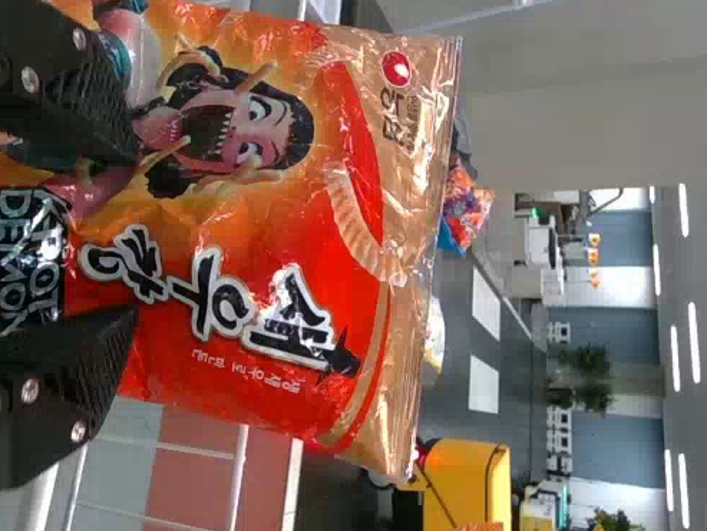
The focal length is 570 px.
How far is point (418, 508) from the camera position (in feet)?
10.09

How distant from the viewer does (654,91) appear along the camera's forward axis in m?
1.45

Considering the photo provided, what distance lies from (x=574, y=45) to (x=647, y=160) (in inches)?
22.34

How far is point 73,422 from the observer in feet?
0.48

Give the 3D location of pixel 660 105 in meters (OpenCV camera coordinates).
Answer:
(0.822, -0.430, 1.509)

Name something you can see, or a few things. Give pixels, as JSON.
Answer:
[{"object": "red-orange bag", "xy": [230, 194]}]

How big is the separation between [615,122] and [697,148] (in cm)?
29.7

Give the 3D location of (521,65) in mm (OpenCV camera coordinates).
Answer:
(444, -531, 1478)

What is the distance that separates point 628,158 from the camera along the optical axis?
5.893 feet

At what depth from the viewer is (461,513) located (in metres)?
2.94

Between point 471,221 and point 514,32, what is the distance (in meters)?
0.53

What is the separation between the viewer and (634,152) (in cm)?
176.3

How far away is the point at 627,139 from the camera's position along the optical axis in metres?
1.69

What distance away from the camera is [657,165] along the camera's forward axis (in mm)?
1828
